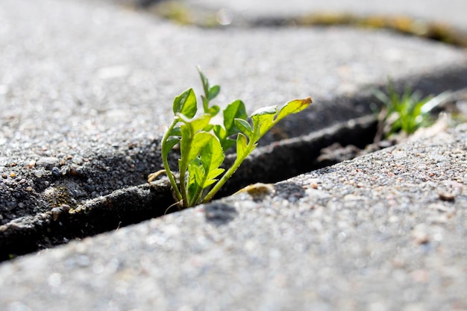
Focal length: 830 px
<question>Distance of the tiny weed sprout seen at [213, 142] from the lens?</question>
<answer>0.250 meters.</answer>
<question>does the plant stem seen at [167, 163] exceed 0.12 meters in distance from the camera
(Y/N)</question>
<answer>Y.</answer>
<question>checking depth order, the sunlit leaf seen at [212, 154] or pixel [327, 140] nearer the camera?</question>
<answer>The sunlit leaf seen at [212, 154].</answer>
